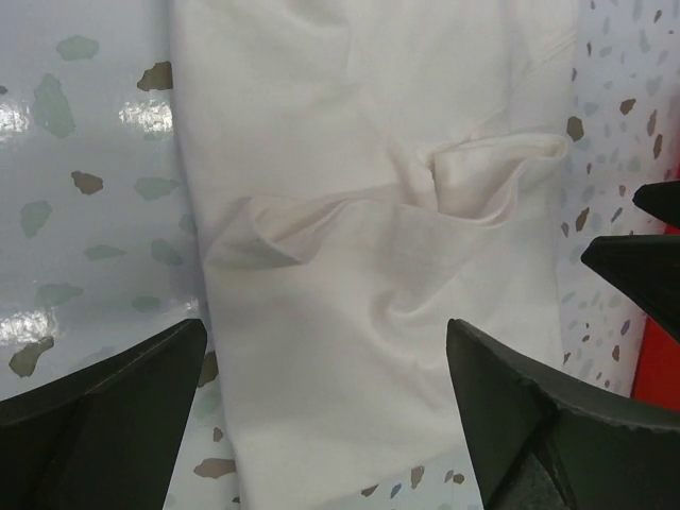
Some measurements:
How close are the fingertips to the cloth at pixel 374,154, distance-wise? -> 11.1 centimeters
